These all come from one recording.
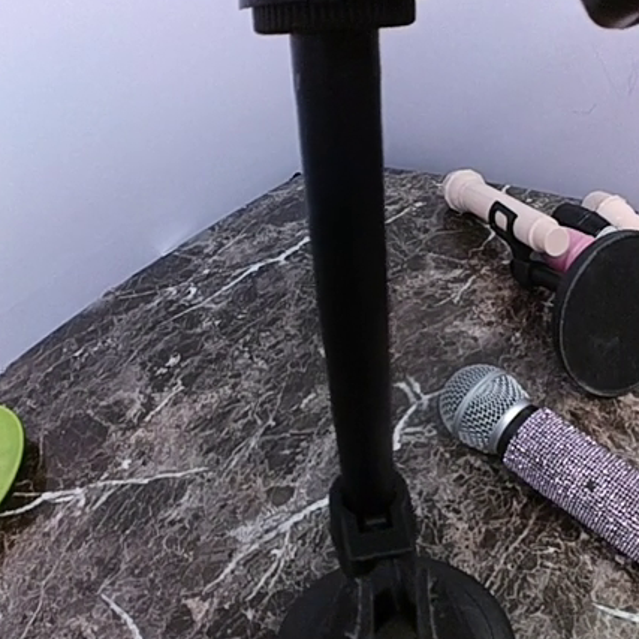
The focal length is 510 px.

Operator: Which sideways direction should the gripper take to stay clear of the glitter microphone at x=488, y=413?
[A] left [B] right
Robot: [A] left
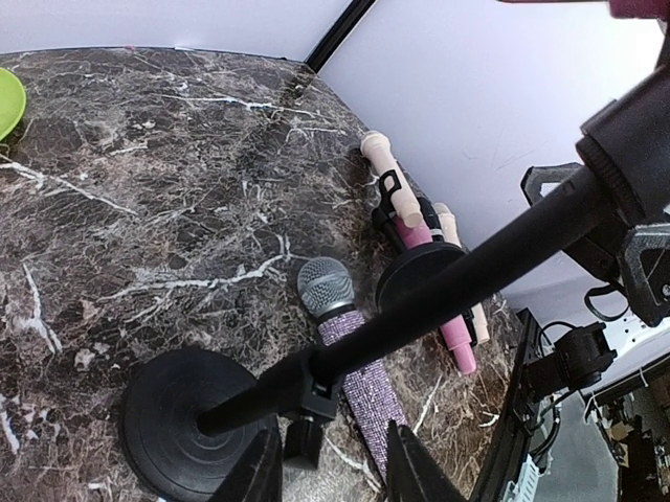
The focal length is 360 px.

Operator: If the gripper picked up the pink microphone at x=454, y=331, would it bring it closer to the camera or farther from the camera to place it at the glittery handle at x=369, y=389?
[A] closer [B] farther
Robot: [A] closer
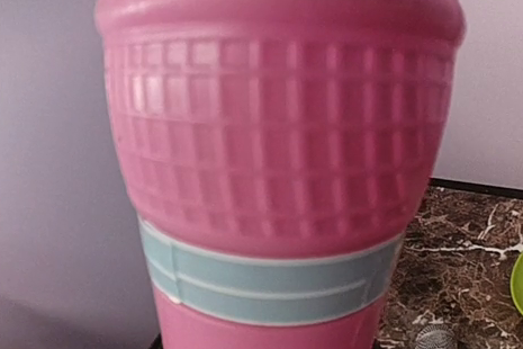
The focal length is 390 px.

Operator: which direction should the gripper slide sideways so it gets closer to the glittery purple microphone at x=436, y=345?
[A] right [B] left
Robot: [A] right
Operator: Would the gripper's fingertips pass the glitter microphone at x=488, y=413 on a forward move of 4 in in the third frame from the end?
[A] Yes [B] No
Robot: [B] No
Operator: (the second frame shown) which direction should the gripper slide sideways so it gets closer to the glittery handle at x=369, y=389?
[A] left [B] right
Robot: [B] right
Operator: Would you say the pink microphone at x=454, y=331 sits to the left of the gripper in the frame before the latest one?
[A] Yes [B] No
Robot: [B] No
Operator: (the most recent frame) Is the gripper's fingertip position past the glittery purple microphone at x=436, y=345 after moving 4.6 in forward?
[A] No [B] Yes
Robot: [A] No
